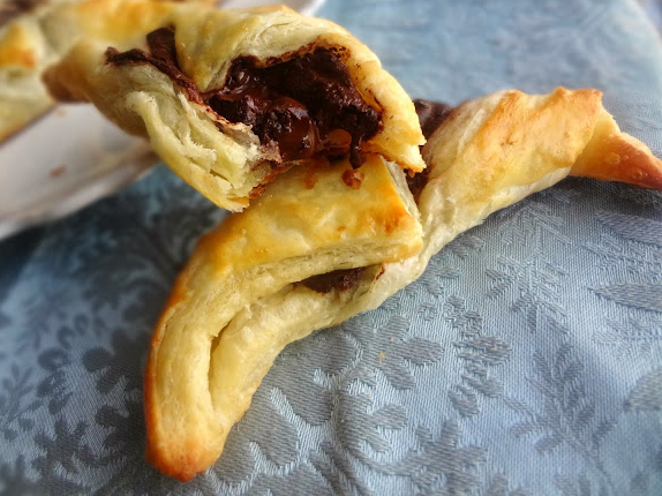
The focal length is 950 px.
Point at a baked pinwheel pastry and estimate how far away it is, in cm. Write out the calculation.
Location: (246, 96)
Edge pixels: (45, 75), (415, 117)
Size in the image = √((415 − 45)² + (117 − 75)²) = 372 px
Actual size ≈ 7.5 cm
Depth = focal length × actual size ÷ size in the image = 950 × 7.5 ÷ 372 = 19.2 cm
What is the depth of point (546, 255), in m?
0.19
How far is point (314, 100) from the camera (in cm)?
18.9
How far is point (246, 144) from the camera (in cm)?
19.0
